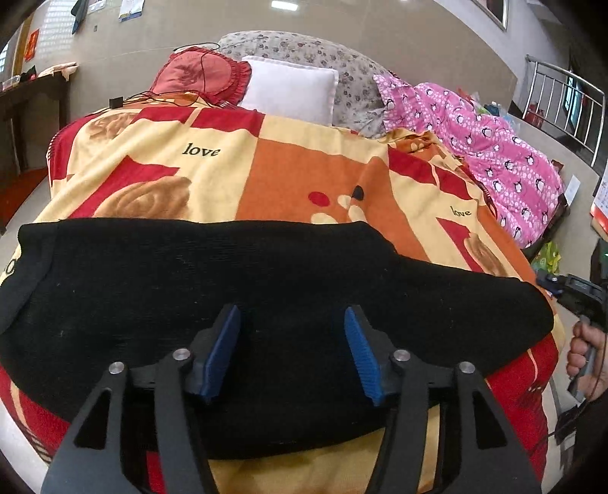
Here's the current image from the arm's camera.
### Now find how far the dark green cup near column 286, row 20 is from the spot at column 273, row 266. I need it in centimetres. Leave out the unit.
Not found

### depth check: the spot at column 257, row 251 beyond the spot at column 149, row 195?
No

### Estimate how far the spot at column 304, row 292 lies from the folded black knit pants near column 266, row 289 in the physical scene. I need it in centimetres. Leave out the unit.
2.1

